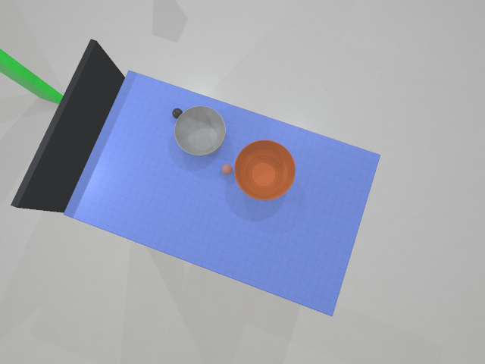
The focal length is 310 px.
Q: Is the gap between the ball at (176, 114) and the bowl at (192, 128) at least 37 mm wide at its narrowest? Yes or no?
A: no
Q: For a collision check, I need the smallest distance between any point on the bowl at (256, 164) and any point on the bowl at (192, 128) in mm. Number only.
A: 67
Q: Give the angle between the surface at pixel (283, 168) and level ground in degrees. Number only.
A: 43
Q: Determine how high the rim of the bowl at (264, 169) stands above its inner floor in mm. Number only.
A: 74
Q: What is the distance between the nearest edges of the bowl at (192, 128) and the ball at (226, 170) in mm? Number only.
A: 50
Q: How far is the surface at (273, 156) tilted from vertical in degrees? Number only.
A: 47
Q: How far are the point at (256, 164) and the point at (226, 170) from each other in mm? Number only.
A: 103
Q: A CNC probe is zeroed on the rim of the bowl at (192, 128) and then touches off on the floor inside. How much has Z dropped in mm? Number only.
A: 53
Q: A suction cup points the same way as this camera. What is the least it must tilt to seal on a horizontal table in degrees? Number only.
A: 10
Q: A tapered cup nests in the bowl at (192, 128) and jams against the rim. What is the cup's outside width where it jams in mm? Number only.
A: 159
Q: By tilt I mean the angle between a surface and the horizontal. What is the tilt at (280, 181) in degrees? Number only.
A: 40
